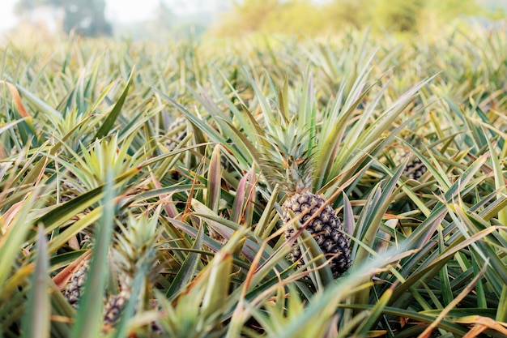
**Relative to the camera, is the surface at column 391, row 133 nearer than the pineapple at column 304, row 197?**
nope

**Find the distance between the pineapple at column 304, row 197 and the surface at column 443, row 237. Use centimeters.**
27.2 cm

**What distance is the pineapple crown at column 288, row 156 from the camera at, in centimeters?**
132.7 cm

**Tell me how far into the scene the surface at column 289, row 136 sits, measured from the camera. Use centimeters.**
131.7 cm

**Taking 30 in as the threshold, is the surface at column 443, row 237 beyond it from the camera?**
yep

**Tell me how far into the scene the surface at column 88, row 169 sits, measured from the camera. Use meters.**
1.134 m

